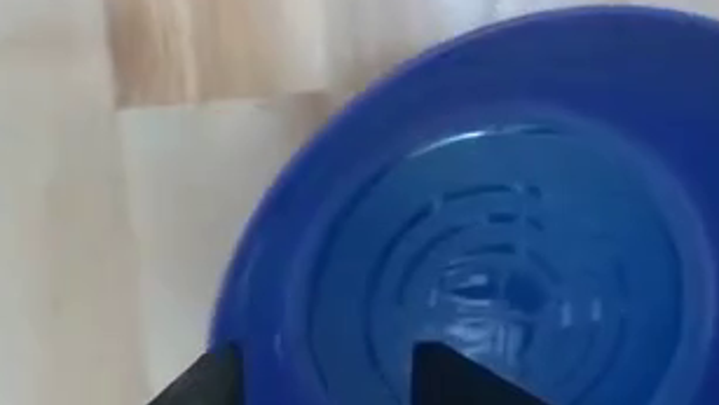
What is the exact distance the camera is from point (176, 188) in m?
0.148

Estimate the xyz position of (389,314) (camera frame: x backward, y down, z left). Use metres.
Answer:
(-0.151, 0.022, -0.006)

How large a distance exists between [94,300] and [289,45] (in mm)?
64

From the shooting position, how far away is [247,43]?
146mm

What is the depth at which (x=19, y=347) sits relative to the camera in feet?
0.483

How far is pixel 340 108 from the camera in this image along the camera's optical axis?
0.454ft

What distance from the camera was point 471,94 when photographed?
0.469 feet

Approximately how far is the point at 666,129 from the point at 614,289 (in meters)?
0.033

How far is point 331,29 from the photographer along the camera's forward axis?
147 mm

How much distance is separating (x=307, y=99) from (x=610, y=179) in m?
0.059

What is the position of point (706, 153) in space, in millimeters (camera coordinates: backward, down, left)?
(-145, -9, -61)

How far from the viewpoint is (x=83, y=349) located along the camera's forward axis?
0.489 ft

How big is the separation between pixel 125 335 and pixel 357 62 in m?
0.071

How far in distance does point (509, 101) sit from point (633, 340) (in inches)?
2.17

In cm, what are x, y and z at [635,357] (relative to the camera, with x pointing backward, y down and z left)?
(-16.0, 3.1, -5.4)

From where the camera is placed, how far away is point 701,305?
0.516ft

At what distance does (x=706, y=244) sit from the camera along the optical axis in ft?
0.506
